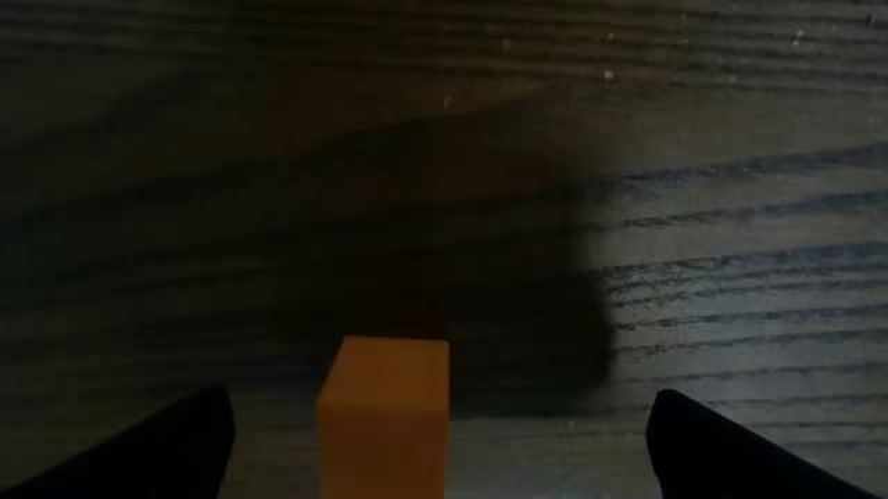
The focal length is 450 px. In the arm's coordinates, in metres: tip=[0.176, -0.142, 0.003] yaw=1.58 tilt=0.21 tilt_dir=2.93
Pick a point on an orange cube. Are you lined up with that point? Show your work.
Orange cube: pixel (383, 402)
Where the gripper would land: (435, 416)
Offset right in the picture ~ -0.010 m
Offset up in the picture ~ 0.009 m
Picture right, in the arm's axes = (cos(yaw), sin(yaw)) = (cos(1.58), sin(1.58)) = (-0.009, 1.000)
Picture up, in the arm's axes = (-sin(yaw), cos(yaw)) = (-1.000, -0.009)
Move = offset right * picture right + offset up * picture up = -0.010 * (-0.009, 1.000) + 0.009 * (-1.000, -0.009) = (-0.009, -0.010) m
Goal = tip + move = (0.176, -0.142) + (-0.009, -0.010) = (0.167, -0.152) m
Distance to move = sqrt((-0.009)**2 + (-0.010)**2) = 0.013 m
Lined up (within 0.02 m)? 0.013 < 0.02, so yes
